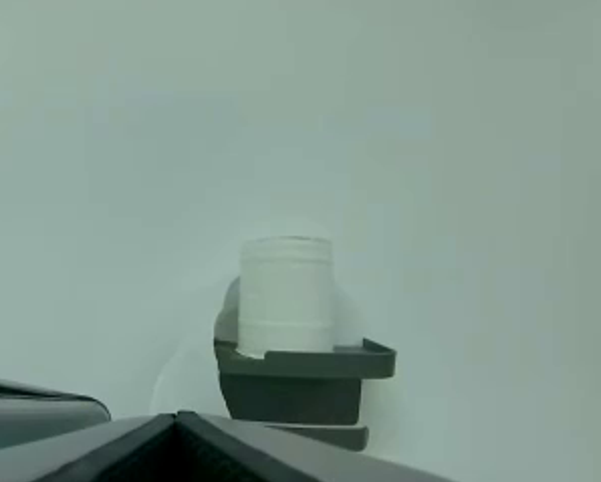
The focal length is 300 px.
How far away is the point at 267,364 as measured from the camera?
233mm

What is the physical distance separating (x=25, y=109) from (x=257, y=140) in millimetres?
401

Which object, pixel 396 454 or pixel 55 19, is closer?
pixel 396 454

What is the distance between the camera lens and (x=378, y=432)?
330 millimetres

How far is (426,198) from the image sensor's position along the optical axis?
1.279 ft

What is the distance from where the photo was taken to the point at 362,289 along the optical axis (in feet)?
1.173

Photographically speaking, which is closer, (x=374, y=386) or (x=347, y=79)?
(x=374, y=386)

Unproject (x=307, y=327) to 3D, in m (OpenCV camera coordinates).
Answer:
(0.008, 0.072, 0.260)

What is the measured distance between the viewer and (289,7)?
434 millimetres

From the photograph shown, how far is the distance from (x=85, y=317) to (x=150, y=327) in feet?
0.297

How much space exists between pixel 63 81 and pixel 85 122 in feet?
0.368

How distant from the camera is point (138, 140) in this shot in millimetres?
359

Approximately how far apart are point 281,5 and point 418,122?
0.889 feet

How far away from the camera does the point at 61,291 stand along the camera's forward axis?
303 millimetres

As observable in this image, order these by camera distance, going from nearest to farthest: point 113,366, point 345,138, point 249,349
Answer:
point 249,349
point 113,366
point 345,138

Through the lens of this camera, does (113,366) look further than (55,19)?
No

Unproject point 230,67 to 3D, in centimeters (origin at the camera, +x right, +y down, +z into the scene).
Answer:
(-8.1, -24.5, 39.8)

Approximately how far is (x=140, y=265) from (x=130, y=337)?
0.297 feet

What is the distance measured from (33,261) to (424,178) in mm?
527

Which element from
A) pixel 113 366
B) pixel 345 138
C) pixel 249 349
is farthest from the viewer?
pixel 345 138

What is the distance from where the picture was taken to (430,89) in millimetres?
426

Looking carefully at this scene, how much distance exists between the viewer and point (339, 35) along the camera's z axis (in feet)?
1.410

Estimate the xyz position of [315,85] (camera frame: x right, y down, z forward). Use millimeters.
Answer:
(30, -205, 405)
